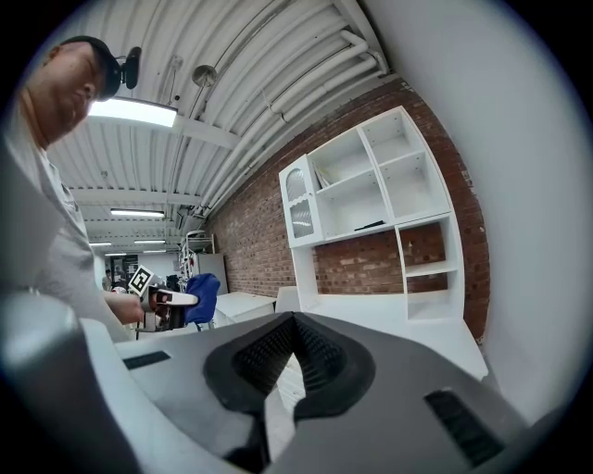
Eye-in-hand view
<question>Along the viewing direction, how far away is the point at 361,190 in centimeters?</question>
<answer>91.6 cm</answer>
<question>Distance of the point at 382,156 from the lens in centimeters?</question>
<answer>80.0 cm</answer>
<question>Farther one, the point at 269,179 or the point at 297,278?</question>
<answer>The point at 269,179</answer>
